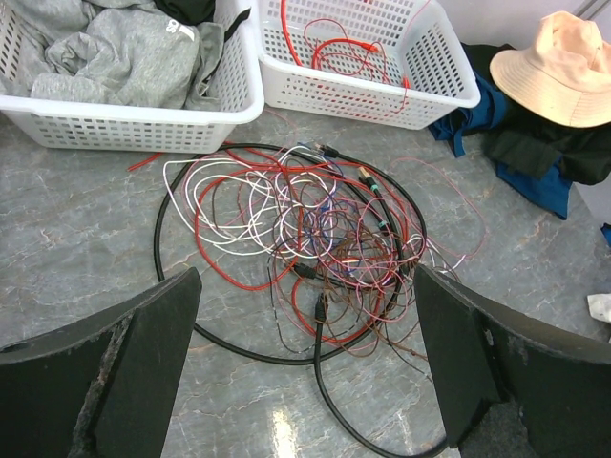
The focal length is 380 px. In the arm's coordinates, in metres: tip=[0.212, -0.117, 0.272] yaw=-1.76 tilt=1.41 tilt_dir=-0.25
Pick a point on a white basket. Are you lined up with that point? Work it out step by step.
White basket: at (58, 124)
Going straight down, the gripper lands at: (214, 375)
Gap right in the picture ~ -0.179 m
Gap up in the picture ~ 0.201 m
Picture right, in the arm's axes = (cos(yaw), sin(yaw)) = (cos(-1.76), sin(-1.76)) = (-0.188, -0.982)
Picture up, in the arm's axes = (-sin(yaw), cos(yaw)) = (0.982, -0.188)
Move = gap right * picture right + gap up * picture up = -0.179 * (-0.188, -0.982) + 0.201 * (0.982, -0.188) = (0.231, 0.138) m
New position = tip + move = (0.212, -0.117) + (0.231, 0.138) = (0.443, 0.021) m
Distance to move = sqrt(0.231**2 + 0.138**2) = 0.269 m
Lined up (within 0.02 m)? 0.269 >= 0.02, so no
